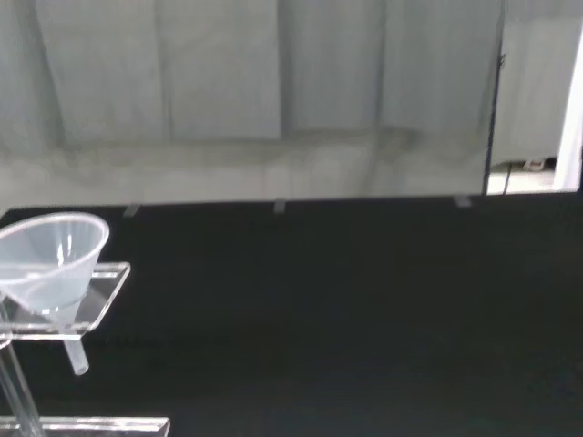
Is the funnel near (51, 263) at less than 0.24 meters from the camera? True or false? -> false
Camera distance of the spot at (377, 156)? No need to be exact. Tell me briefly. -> 1.32 meters from the camera.
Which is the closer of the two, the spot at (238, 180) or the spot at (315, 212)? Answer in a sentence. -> The spot at (315, 212) is nearer the lens.
